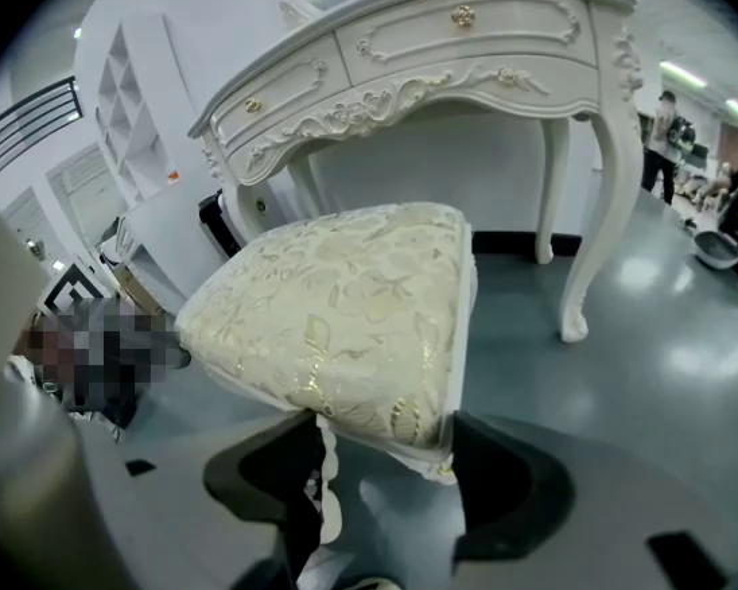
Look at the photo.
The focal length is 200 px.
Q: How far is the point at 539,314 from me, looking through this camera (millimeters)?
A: 510 mm
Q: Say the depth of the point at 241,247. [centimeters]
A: 74.4 cm
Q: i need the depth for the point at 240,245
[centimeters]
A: 74.1 cm
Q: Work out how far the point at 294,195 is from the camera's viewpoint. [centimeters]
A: 88.7 cm
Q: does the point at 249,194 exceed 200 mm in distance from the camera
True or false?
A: True
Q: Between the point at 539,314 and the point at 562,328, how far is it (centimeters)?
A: 11.4 cm
